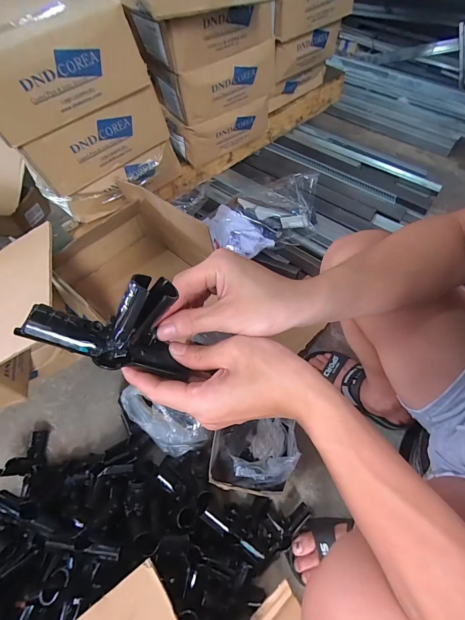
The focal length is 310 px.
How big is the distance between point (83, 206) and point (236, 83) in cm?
50.2

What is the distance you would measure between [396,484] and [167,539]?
0.459 m

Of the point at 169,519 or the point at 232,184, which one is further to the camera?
the point at 232,184

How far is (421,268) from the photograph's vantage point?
11.70 inches

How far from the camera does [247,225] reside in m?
0.815

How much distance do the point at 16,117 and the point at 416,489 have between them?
2.548 feet

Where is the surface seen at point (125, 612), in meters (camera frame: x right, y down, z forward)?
(-0.139, 0.402, 0.457)

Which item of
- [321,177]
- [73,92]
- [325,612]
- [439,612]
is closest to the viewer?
[439,612]

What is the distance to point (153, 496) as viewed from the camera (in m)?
0.580

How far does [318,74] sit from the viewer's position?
39.98 inches

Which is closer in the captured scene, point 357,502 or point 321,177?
point 357,502

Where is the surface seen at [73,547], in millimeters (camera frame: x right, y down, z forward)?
(-239, 361, 524)

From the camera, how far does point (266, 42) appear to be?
72.8cm

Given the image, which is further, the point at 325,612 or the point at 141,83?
the point at 141,83

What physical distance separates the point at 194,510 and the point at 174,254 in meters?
0.621

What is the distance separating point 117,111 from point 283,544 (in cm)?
90.8

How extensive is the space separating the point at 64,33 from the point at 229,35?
14.29 inches

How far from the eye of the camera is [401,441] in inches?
26.00

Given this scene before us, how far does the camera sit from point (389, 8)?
1590 millimetres

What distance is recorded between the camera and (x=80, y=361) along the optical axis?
29.69 inches

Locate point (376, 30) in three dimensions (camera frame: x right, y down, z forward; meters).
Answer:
(0.844, -1.635, 1.608)

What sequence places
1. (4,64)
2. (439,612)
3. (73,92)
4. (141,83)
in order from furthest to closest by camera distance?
(141,83), (73,92), (4,64), (439,612)

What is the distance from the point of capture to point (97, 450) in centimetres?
69.7
